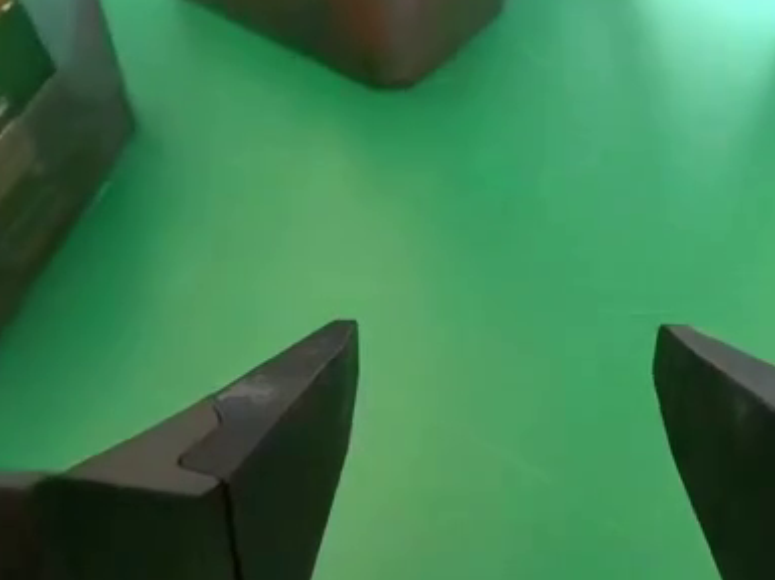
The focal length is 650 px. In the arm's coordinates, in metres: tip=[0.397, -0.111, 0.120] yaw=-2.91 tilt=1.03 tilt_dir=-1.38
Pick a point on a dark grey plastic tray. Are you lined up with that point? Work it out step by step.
Dark grey plastic tray: pixel (385, 17)
Going straight down, the gripper lands at: (455, 553)
Error right in the image: about -0.033 m
Error up in the image: about 0.214 m
Image right, in the arm's axes = (cos(yaw), sin(yaw)) = (cos(-2.91), sin(-2.91)) = (-0.973, -0.230)
Image up, in the arm's axes = (-sin(yaw), cos(yaw)) = (0.230, -0.973)
Move = error right * image right + error up * image up = -0.033 * (-0.973, -0.230) + 0.214 * (0.230, -0.973) = (0.081, -0.201) m
Target = tip + move = (0.397, -0.111) + (0.081, -0.201) = (0.478, -0.312) m
Distance to move = sqrt(0.081^2 + (-0.201)^2) = 0.217 m
Lined up (within 0.02 m)? 0.217 >= 0.02, so no
